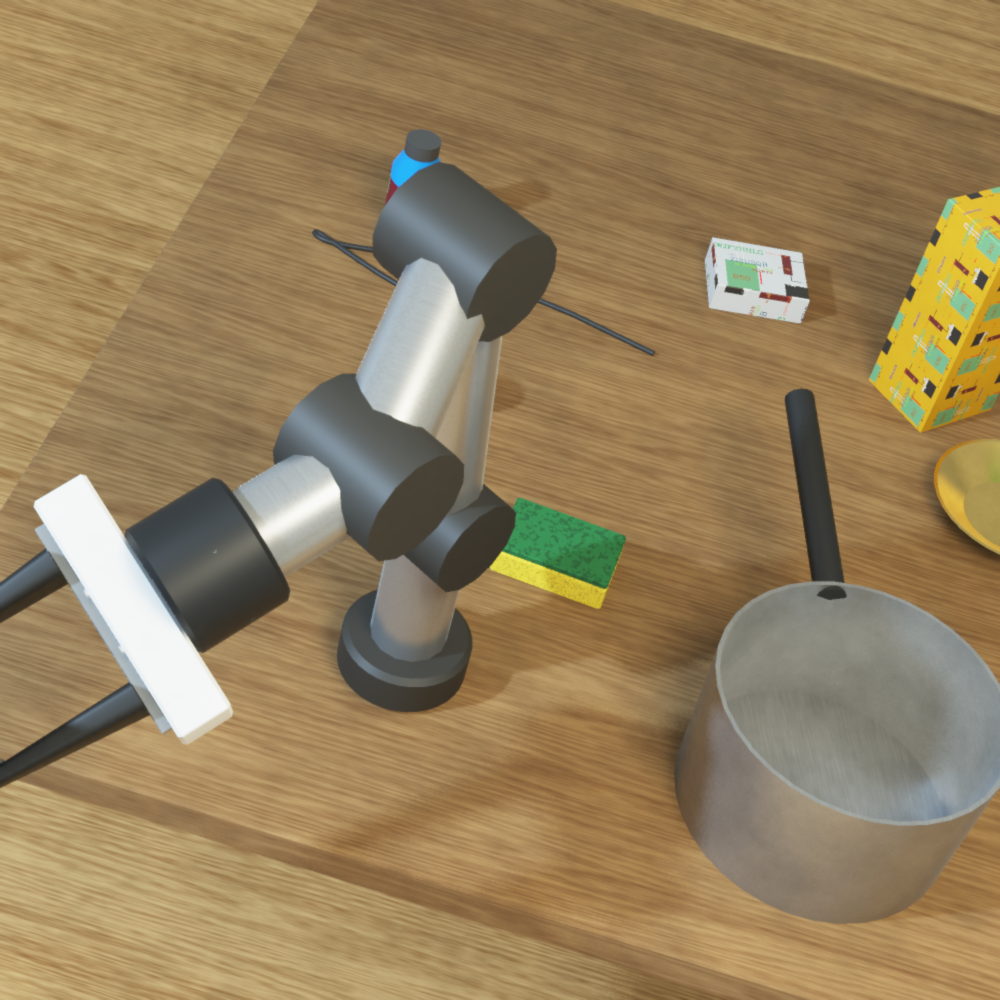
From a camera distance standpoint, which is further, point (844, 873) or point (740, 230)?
point (740, 230)

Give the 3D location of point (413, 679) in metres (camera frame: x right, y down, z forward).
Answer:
(-0.058, 0.120, 1.250)

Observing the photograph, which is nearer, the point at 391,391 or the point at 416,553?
the point at 391,391

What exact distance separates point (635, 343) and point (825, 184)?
0.363 meters

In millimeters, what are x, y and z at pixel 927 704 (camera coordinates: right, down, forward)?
(298, 142, 1304)

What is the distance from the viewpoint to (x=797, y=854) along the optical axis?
117.6 centimetres

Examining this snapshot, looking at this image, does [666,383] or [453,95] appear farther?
[453,95]

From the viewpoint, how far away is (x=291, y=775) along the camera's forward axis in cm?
121.8

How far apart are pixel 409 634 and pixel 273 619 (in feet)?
0.392

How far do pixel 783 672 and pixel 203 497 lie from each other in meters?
0.539

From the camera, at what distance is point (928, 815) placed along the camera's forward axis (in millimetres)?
1293

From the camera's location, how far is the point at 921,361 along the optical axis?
157.1cm

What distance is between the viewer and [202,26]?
346.9 cm

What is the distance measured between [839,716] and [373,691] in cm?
34.0

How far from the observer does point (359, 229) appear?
164.4cm

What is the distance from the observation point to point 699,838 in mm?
1238

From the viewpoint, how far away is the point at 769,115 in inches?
75.28

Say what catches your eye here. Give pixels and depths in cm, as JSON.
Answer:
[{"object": "sponge", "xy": [560, 553], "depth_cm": 136.9}]
